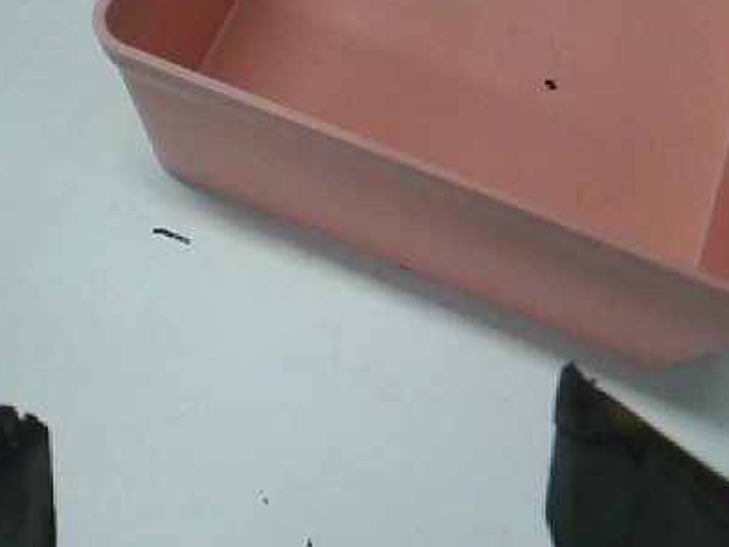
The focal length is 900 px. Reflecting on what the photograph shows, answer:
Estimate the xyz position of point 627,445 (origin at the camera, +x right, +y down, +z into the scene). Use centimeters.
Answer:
(2.7, 1.8, 10.0)

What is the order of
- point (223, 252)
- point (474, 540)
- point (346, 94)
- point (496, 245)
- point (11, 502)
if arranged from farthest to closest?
point (346, 94) > point (223, 252) > point (474, 540) > point (496, 245) > point (11, 502)

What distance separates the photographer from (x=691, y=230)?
1.257 ft

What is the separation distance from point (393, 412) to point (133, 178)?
139 millimetres

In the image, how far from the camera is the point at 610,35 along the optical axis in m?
0.409

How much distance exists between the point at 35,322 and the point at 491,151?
0.197m

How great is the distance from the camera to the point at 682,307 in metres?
0.291

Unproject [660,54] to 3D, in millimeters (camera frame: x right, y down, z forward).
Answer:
(129, -97, 409)

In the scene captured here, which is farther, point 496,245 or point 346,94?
point 346,94

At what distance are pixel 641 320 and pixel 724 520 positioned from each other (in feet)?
0.777

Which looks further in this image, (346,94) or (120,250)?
(346,94)

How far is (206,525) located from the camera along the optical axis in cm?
32.4

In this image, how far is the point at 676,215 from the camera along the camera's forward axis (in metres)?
0.384

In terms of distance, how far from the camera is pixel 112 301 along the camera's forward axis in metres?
0.344

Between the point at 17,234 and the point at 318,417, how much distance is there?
0.138m

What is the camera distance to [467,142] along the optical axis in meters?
0.382

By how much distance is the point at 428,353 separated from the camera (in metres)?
0.355

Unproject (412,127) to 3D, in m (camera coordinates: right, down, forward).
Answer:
(0.020, -0.061, 0.381)

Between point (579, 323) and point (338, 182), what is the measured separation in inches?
4.25

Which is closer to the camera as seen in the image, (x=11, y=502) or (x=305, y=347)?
(x=11, y=502)

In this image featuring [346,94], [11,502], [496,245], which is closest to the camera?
[11,502]

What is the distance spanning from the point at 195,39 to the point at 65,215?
8.9 cm

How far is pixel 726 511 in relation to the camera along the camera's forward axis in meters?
0.087
